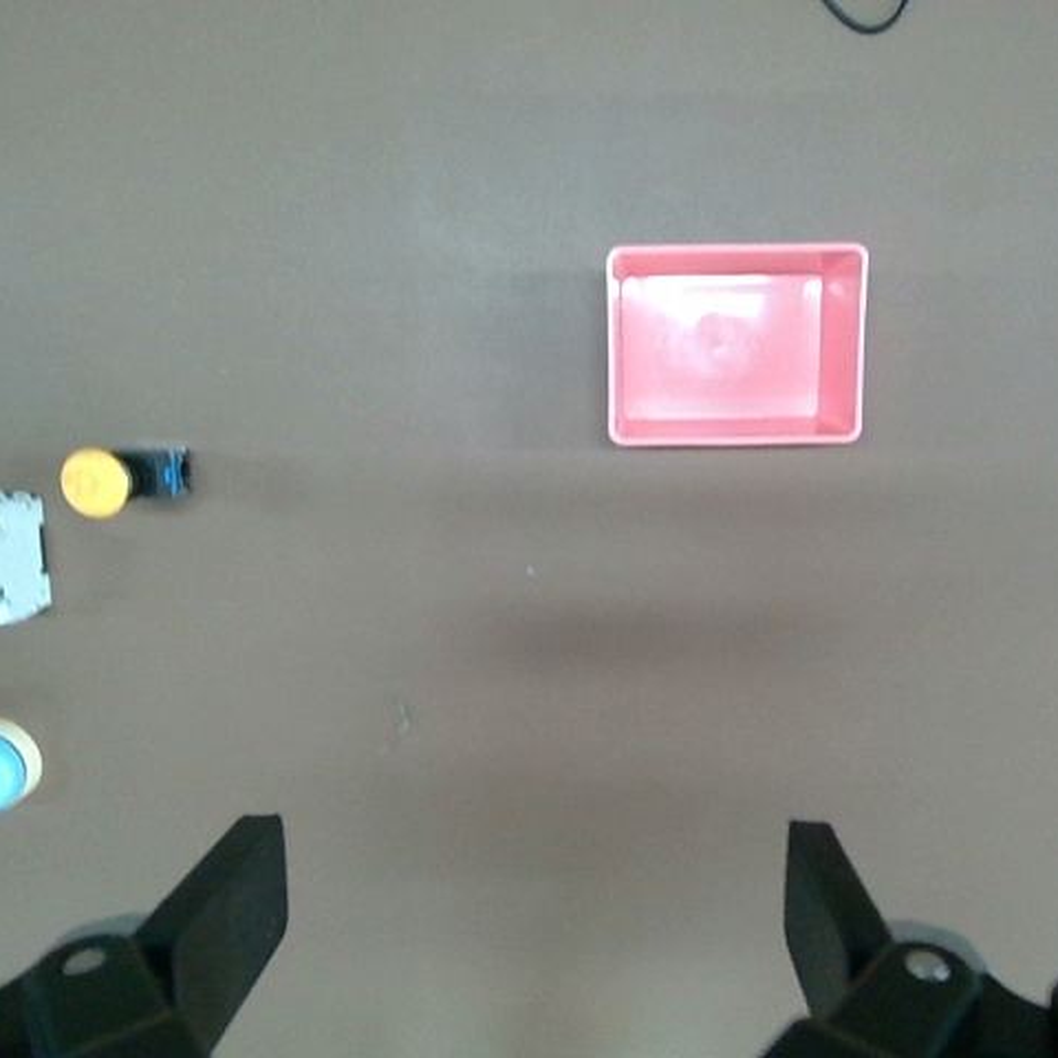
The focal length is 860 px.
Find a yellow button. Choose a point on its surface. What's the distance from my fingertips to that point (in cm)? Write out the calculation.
Where the fingertips would meet: at (544, 842), depth: about 16.4 cm
Yellow button: at (98, 483), depth: about 48.7 cm
Forward = object depth - fingertip depth = 48.7 - 16.4 = 32.3 cm
Right of the fingertips: about -27.8 cm
Down from the fingertips: about -8.8 cm
Distance = sqrt(forward^2 + right^2 + down^2) = sqrt(32.3^2 + (-27.8)^2 + (-8.8)^2) = 43.5 cm
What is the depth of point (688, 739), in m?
0.596
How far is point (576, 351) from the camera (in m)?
0.547
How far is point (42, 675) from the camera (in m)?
0.591
